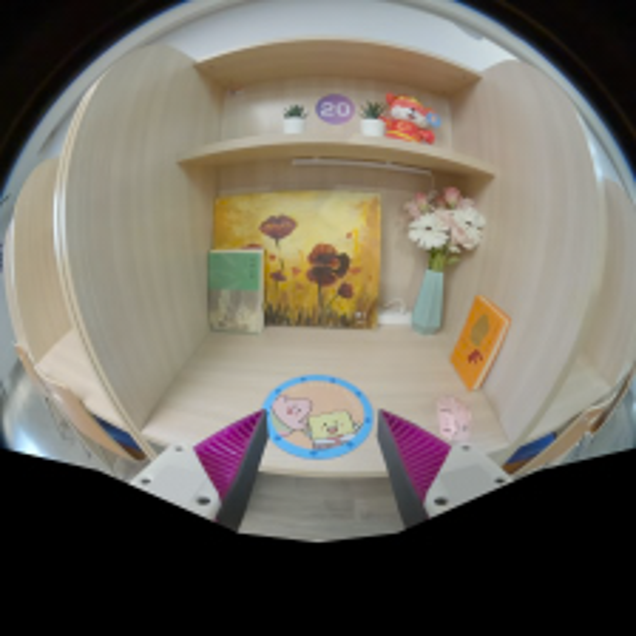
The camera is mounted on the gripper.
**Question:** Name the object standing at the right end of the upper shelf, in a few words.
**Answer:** A red and white cartoon figure

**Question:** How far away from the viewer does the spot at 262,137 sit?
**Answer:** 399 millimeters

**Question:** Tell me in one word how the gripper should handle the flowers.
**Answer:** Gently

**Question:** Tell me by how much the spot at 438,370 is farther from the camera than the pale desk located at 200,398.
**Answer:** 91 millimeters

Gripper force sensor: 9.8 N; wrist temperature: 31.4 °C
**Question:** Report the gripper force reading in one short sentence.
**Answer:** The gripper force is 9.8 N.

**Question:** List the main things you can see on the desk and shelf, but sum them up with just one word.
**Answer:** Decorations

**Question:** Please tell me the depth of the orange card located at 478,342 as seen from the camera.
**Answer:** 476 millimeters

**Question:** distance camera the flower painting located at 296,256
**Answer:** 692 millimeters

